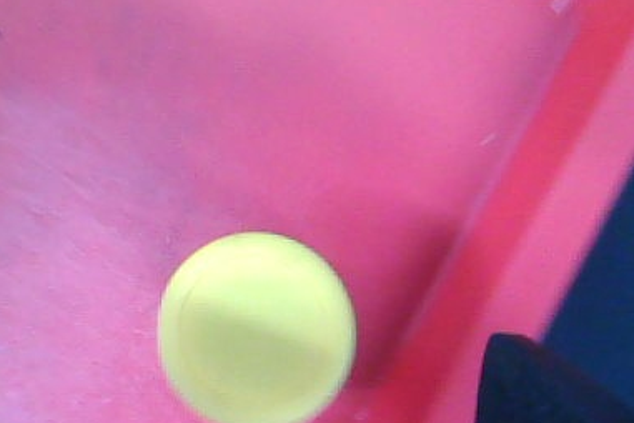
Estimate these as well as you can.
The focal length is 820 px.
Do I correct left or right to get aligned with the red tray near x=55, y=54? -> left
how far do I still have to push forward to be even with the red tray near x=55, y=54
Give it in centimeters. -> 16 centimeters
